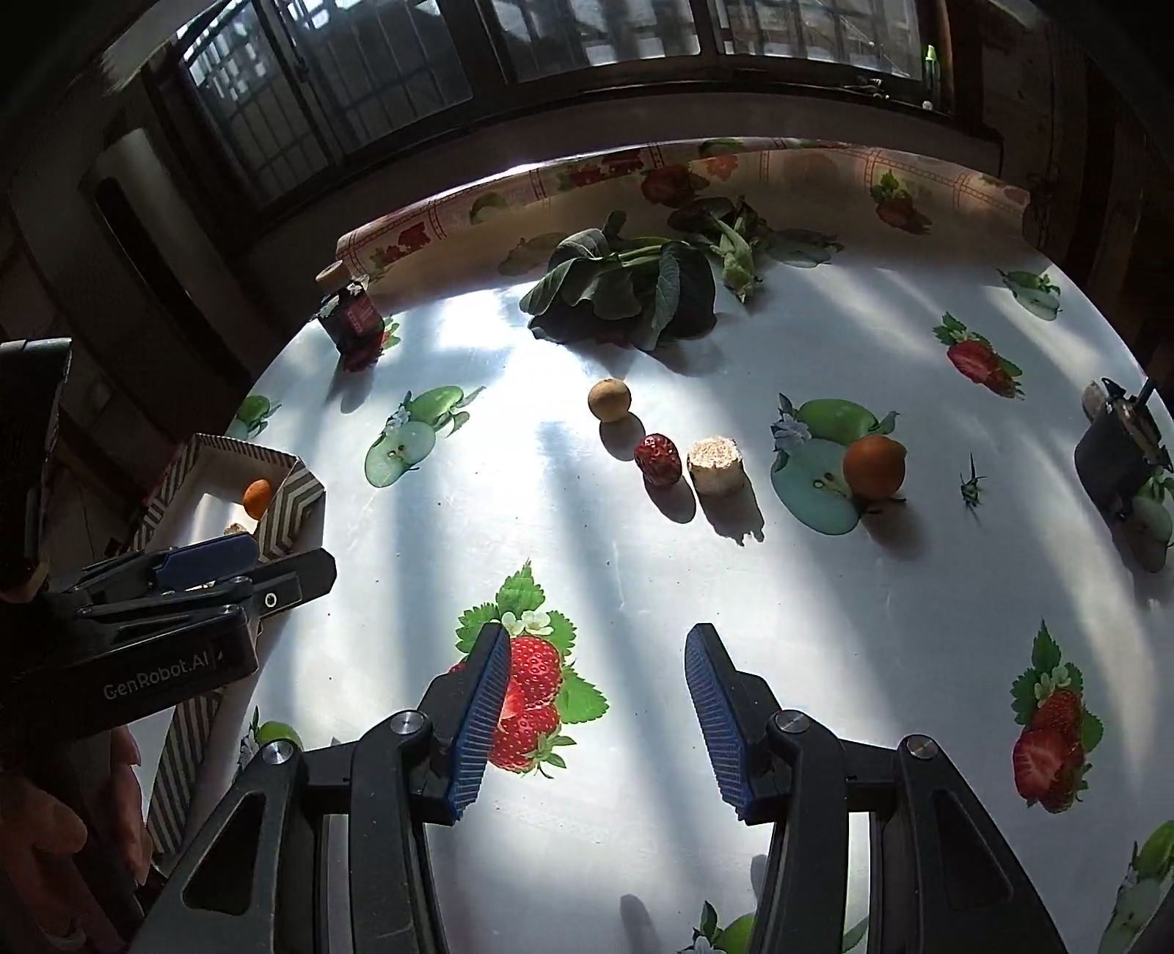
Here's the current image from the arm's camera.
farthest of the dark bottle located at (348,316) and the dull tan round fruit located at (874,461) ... the dark bottle
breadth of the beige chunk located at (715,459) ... 1.0 inches
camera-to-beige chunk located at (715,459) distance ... 8.0 inches
